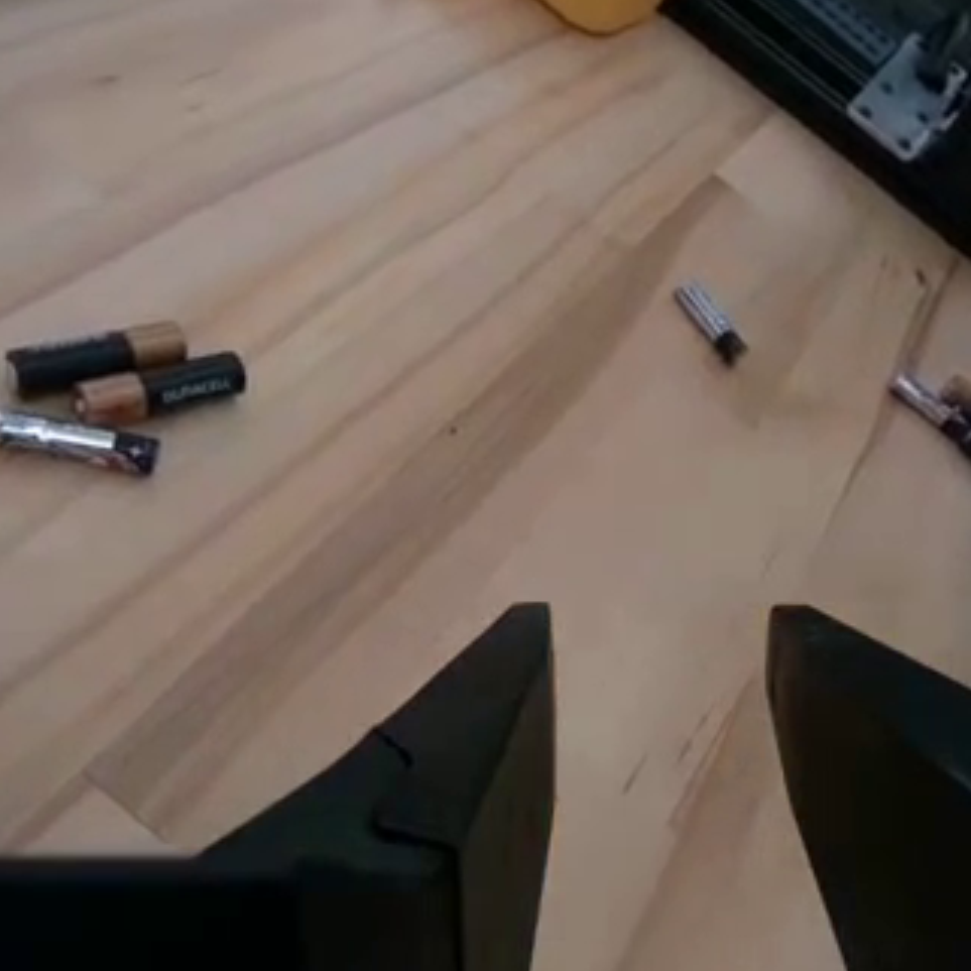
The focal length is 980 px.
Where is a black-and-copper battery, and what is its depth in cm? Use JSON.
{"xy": [52, 364], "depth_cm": 27.5}
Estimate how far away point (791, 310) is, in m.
0.478
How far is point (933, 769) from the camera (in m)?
0.068
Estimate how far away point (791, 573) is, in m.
0.376
